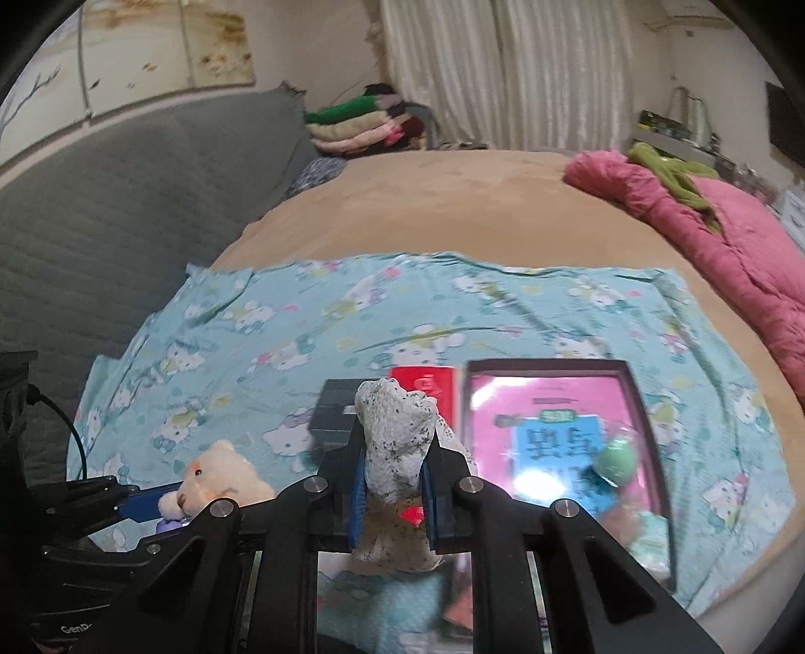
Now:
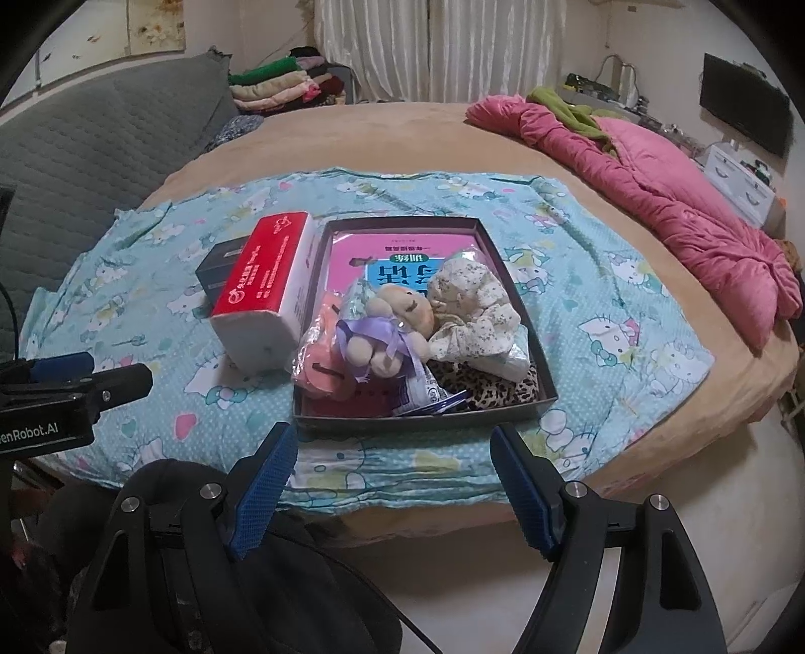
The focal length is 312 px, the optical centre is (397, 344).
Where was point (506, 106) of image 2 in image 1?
[609, 167]
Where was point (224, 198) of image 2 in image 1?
[317, 278]
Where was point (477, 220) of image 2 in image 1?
[623, 363]
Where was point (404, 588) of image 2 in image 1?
out of view
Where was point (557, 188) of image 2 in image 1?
[681, 292]
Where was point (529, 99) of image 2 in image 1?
[630, 159]
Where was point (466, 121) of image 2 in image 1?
[564, 179]
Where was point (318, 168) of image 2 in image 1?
[428, 250]
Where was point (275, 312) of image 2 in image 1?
hidden
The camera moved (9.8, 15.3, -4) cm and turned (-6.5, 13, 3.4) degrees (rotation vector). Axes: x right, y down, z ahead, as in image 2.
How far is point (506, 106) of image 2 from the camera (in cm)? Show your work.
Same point in image 1: (609, 167)
Lens distortion: too large to triangulate
Depth by eye ≈ 83.1 cm
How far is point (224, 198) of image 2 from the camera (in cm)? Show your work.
Same point in image 1: (317, 278)
Lens distortion: too large to triangulate
Depth by eye ≈ 59.4 cm
